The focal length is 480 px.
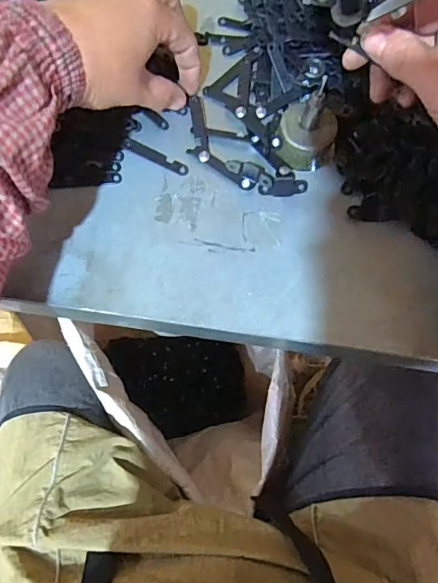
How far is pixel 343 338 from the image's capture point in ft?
1.04

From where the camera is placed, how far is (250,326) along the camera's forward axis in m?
0.32

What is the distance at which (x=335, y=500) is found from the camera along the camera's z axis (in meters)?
0.49

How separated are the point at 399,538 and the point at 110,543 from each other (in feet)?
0.90

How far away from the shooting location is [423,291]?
1.083ft

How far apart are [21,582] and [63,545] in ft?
0.15

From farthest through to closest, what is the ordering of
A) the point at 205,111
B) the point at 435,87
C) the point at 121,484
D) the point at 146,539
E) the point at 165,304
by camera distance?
the point at 121,484 → the point at 146,539 → the point at 205,111 → the point at 165,304 → the point at 435,87

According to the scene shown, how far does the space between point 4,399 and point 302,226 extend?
0.44m

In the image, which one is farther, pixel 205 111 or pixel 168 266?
pixel 205 111

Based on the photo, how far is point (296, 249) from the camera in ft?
1.09

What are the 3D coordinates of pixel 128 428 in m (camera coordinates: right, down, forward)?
(-0.107, 0.163, 0.553)

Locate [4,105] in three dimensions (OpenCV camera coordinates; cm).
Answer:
(-10.4, -9.0, 23.1)

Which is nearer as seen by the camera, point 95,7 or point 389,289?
point 95,7

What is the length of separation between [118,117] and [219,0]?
138mm

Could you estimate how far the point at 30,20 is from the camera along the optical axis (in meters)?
0.25

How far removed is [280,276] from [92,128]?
0.17 m

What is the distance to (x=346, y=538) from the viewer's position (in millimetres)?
456

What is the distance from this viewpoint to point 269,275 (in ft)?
1.08

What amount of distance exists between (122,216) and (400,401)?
0.35 metres

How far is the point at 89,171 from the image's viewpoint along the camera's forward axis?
1.141 feet

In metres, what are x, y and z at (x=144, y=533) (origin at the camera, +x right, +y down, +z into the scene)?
(-0.072, 0.236, 0.448)

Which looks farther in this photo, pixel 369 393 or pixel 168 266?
pixel 369 393

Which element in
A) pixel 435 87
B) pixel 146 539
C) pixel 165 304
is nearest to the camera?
pixel 435 87
